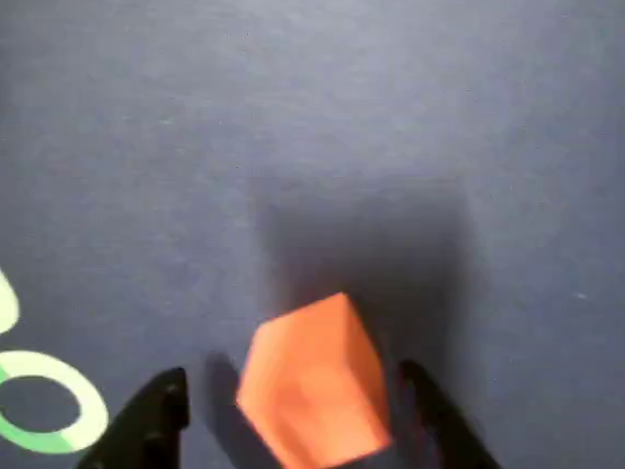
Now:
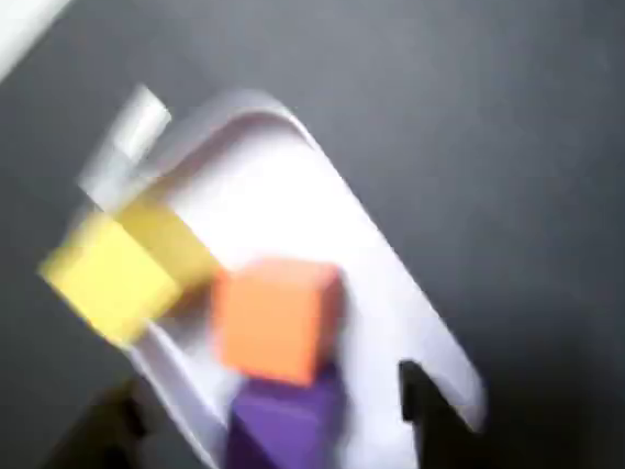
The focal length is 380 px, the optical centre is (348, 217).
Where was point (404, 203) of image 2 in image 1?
out of view
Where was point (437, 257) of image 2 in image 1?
out of view
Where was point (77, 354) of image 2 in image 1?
out of view
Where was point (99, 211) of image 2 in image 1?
out of view
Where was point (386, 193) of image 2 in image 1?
out of view
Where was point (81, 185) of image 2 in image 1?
out of view
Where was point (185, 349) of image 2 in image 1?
out of view
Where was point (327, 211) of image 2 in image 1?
out of view
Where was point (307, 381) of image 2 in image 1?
moved
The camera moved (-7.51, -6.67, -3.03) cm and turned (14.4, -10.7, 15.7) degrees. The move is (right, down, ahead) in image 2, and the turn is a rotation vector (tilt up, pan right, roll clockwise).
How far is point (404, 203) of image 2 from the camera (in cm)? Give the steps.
Match in image 1: out of view, so can't triangulate
Estimated depth ~ 11.9 cm
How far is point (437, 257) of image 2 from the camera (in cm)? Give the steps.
Match in image 1: out of view, so can't triangulate
Estimated depth ~ 11.9 cm
